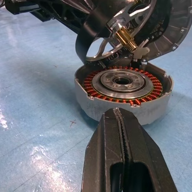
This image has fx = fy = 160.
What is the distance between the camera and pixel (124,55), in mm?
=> It's 168 millimetres away.
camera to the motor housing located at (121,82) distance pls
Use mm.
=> Depth: 146 millimetres.
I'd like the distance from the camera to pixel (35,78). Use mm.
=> Close to 222 millimetres.
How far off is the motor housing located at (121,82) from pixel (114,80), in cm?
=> Somewhere around 0.8 centimetres.
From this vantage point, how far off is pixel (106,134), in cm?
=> That's 7.0 centimetres.
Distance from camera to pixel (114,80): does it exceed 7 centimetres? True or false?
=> true
